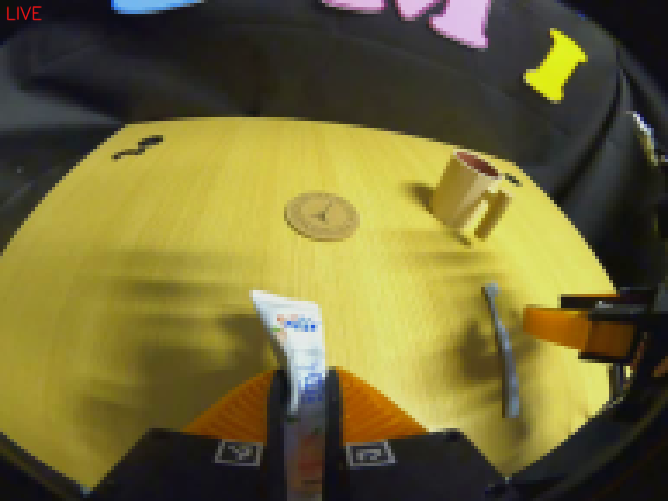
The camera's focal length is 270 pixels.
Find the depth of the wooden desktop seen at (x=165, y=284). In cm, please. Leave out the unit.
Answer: 23.6
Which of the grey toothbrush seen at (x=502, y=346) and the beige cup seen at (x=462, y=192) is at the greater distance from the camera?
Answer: beige cup
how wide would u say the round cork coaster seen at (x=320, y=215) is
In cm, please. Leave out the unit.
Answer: 9.1
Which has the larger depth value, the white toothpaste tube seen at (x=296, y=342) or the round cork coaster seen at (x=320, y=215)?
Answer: round cork coaster
